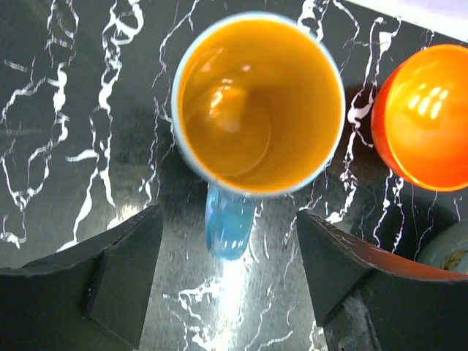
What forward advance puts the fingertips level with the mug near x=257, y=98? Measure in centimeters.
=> 10.7 centimeters
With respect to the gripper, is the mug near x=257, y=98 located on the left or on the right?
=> right
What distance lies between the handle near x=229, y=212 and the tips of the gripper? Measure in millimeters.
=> 5 millimeters
